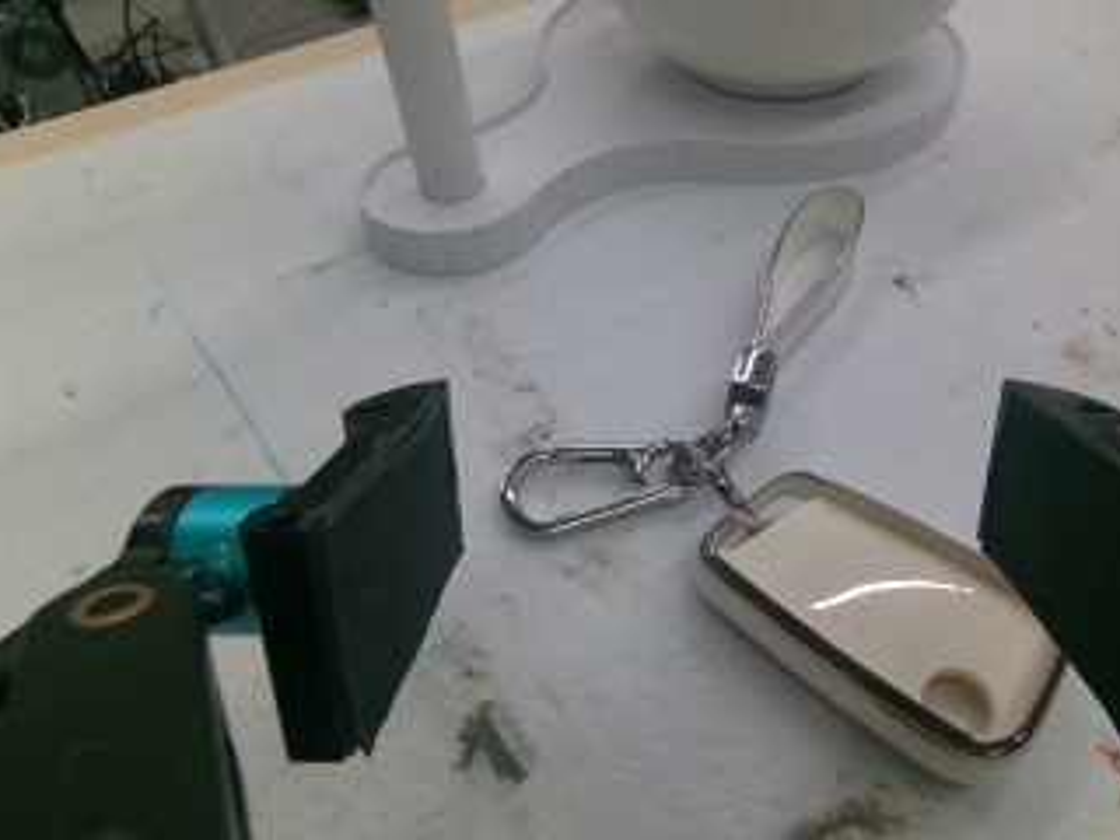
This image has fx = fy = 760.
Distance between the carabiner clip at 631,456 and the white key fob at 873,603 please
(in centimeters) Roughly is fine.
They're about 6 centimeters apart.
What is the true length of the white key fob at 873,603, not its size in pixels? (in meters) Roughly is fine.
Probably 0.06 meters.
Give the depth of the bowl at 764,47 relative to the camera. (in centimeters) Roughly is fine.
That's 24 centimeters.
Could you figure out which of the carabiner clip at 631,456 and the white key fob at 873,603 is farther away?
The carabiner clip is more distant.
